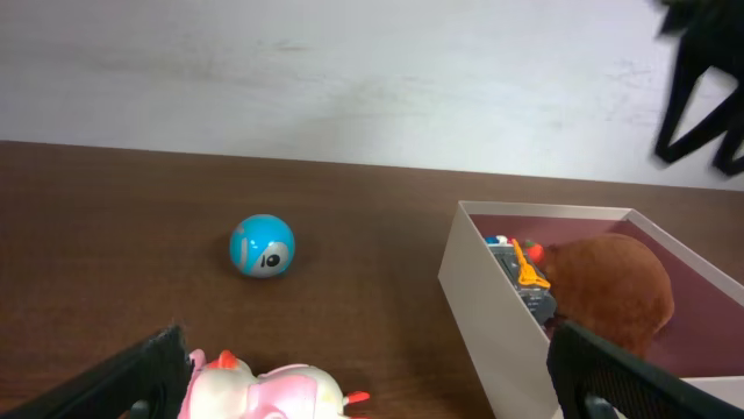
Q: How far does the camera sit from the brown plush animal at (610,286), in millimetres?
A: Close to 317mm.
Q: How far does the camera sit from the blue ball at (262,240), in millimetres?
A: Close to 332mm.
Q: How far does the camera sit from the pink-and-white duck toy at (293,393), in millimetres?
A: Close to 210mm.
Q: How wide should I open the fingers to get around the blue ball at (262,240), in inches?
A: That'd be about 2.2in.
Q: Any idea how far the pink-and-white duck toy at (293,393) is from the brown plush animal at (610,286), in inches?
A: Roughly 10.7in in a straight line.
